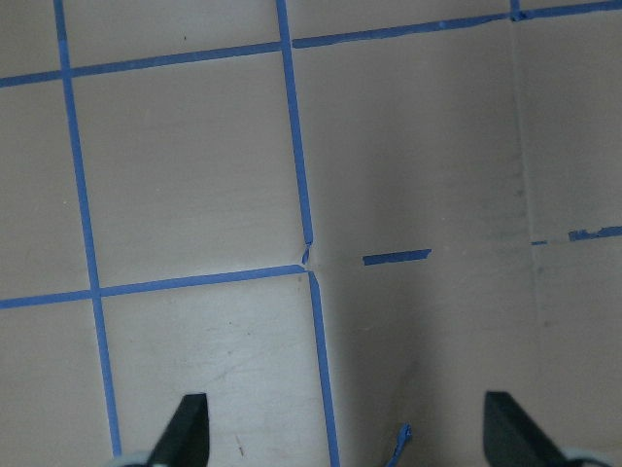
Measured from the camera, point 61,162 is 49 cm away.
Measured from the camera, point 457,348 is 49 cm away.
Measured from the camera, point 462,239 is 49 cm away.
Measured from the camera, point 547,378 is 49 cm away.
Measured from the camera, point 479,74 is 48 cm away.
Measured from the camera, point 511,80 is 48 cm away.
